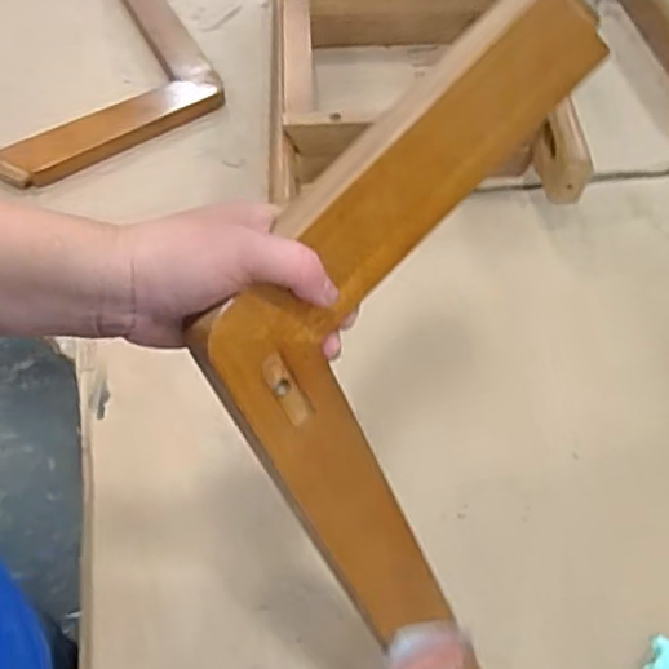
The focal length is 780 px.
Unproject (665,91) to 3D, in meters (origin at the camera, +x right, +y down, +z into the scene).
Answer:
(0.431, -0.317, 1.048)

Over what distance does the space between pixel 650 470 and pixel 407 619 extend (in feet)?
1.180

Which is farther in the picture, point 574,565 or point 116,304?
point 574,565

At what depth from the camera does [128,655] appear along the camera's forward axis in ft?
2.106

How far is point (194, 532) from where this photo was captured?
27.25 inches

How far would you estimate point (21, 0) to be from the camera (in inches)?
52.26

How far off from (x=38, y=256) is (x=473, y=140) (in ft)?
0.745

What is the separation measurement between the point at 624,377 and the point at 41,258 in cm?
62.1

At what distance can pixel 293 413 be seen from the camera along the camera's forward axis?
40.2cm

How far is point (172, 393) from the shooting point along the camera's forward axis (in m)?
0.772

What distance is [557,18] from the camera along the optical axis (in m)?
0.431

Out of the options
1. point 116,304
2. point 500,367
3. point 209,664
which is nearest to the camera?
point 116,304

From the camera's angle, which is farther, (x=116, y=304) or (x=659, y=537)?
(x=659, y=537)

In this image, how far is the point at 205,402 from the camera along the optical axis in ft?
2.498

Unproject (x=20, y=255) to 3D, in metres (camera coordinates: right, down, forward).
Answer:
(-0.143, -0.036, 0.347)

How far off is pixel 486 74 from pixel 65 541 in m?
1.227

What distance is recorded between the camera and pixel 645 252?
886mm

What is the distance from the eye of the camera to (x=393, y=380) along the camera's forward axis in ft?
2.511

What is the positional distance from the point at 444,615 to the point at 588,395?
0.344 m

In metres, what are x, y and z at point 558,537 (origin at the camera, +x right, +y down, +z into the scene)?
(0.198, 0.182, 0.697)

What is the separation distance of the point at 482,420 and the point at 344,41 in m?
0.609

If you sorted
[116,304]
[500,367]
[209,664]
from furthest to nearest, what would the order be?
[500,367] → [209,664] → [116,304]
